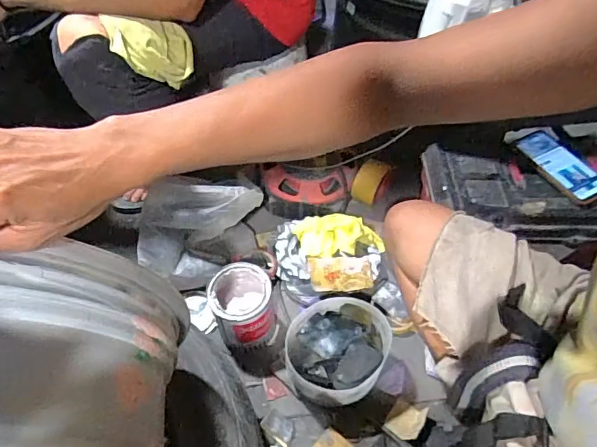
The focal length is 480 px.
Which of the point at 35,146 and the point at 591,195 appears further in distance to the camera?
the point at 591,195

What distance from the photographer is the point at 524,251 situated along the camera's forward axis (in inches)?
25.82

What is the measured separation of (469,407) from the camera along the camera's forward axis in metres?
0.55

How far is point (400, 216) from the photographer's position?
0.74 metres

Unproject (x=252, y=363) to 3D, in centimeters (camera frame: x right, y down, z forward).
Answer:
(-8.0, 24.2, 83.0)

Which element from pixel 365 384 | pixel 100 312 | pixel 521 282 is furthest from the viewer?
pixel 365 384

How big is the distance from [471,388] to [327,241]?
43.5 cm

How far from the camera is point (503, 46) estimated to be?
0.33 meters

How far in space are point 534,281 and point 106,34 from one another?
0.66 m

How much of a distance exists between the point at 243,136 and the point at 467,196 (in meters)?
0.52

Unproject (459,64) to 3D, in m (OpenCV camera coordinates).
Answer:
(0.115, -0.114, 0.350)

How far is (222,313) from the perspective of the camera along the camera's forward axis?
2.519ft

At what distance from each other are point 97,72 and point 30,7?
12.9 centimetres

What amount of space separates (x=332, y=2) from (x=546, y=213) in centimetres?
91.0

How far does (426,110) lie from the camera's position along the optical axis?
0.38 m

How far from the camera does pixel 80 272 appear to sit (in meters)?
0.41

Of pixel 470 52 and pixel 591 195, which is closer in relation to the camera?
pixel 470 52

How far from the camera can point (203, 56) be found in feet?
2.83

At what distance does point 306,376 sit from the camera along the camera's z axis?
76.5 centimetres

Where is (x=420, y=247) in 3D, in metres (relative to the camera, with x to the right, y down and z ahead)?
(0.179, 0.035, 0.715)

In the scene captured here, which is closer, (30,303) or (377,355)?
(30,303)

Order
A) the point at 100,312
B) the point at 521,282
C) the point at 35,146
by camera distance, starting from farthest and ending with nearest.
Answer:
the point at 521,282 > the point at 100,312 > the point at 35,146

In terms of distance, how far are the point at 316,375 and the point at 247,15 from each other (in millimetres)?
629
